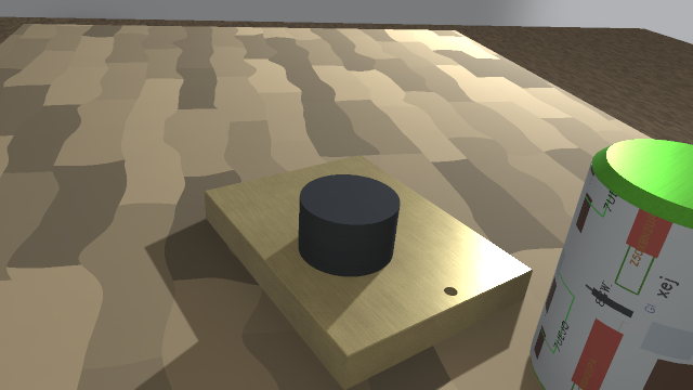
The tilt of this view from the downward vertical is 61°.
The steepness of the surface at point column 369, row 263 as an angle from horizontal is 90°.
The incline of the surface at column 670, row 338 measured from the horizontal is 90°.
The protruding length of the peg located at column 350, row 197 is 1.3 in.
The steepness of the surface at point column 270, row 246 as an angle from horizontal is 0°.
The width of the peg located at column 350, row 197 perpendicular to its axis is 2.1 in.
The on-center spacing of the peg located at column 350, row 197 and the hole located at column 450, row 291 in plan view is 2.5 in.
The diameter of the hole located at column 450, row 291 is 0.3 in.
